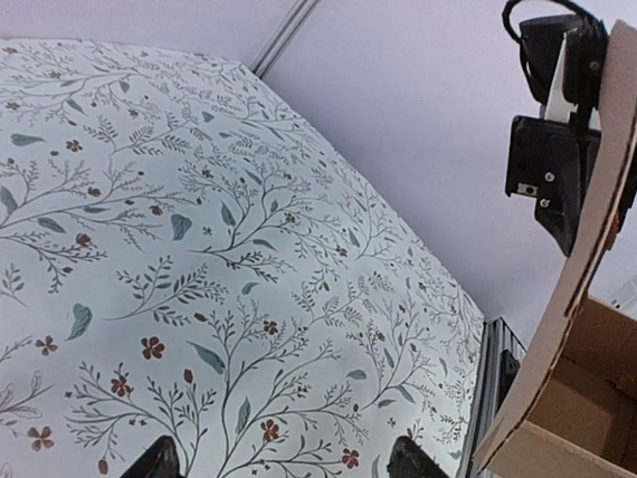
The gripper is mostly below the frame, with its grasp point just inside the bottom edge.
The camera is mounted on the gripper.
Looking at the gripper, is the carton seen at (571, 384) off to its left or its right?
A) right
B) left
=> A
How much does the wrist need to advance for the fingertips to be even with the carton seen at (571, 384)?
A) 4.9 centimeters
B) 8.5 centimeters
=> B
